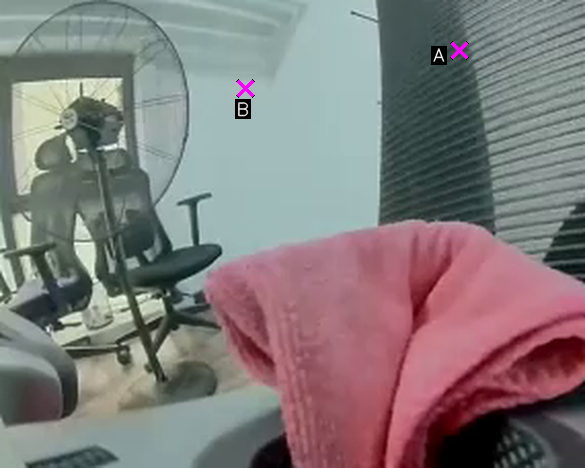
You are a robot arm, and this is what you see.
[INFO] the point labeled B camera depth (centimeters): 242.8
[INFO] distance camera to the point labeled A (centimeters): 10.7
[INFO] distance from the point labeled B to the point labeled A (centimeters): 259.4
